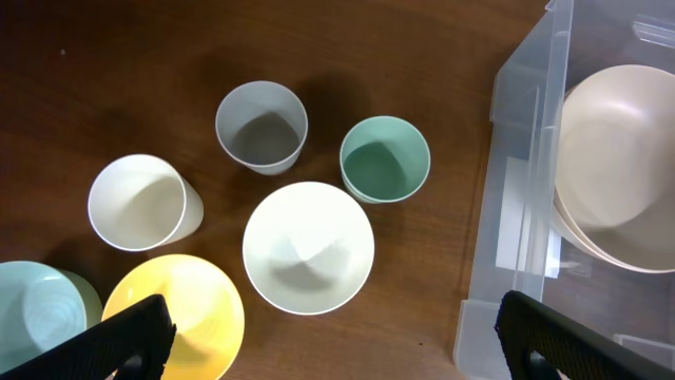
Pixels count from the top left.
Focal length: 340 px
1. If you kept only the pixel columns with index above width / 2, would the part of the yellow bowl at 179,276 still be visible?
No
2. If we cropped this photo down to only its right half, would the white cup at 146,207 still be in it?
No
3. In a horizontally flipped, selfie-style version of this photo, is the white cup at 146,207 on the right or left?
Right
